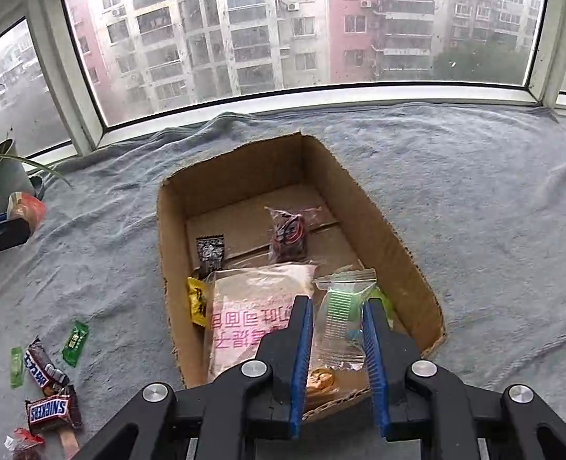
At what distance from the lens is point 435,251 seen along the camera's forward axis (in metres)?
0.286

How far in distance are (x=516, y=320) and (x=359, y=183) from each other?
0.230 m

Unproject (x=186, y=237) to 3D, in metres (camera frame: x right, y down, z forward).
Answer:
(-0.104, 0.008, 0.338)

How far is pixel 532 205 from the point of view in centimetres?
30.1

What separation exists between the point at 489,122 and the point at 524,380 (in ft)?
1.369

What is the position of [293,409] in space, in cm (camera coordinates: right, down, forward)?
(0.1, 4.2, 6.8)

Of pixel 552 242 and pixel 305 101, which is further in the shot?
pixel 305 101

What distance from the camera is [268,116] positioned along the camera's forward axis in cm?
49.3

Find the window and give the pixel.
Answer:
(311,14)

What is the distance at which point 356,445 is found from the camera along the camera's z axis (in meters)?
0.187

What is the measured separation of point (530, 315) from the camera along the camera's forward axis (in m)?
0.219

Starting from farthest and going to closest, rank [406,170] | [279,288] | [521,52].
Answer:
1. [521,52]
2. [406,170]
3. [279,288]

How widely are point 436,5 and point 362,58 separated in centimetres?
16.0

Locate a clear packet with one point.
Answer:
(340, 318)

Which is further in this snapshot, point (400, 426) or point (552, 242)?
point (552, 242)

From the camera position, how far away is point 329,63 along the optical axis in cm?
47.4

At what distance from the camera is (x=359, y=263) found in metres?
0.289

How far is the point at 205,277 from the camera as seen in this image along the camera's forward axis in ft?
0.960

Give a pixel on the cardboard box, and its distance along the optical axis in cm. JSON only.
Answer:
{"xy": [384, 230], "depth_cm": 24.1}

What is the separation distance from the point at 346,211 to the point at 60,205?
0.449m
